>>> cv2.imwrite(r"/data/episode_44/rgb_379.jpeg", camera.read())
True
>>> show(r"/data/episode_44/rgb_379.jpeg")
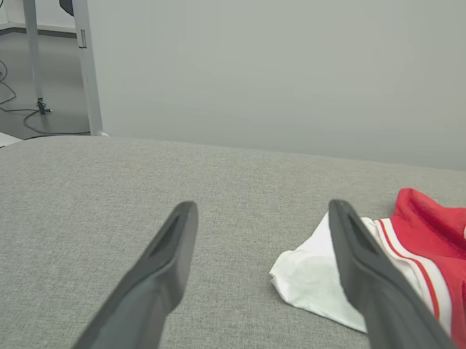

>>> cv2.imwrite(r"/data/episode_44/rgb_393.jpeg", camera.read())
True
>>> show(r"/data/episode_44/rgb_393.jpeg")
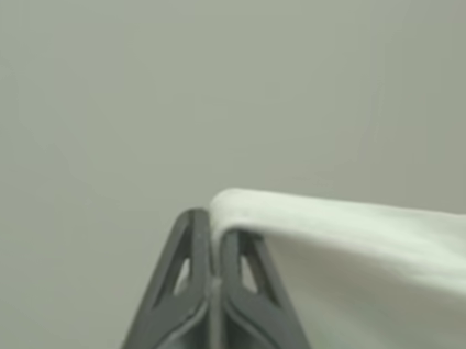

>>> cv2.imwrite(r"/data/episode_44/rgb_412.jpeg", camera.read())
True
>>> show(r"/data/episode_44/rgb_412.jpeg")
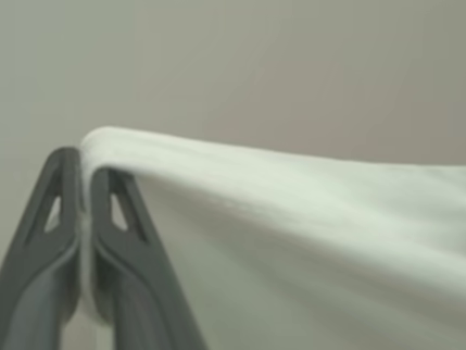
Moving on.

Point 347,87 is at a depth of 250 mm.
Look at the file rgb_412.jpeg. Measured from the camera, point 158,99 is 231 mm away.
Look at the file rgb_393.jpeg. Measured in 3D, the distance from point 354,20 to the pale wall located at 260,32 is 80 mm.
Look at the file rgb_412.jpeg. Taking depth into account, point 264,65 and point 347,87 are 37 mm apart.
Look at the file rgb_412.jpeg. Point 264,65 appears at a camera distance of 237 mm.
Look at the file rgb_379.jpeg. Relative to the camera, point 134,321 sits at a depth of 68 mm.
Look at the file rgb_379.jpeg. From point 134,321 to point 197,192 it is 272 mm.
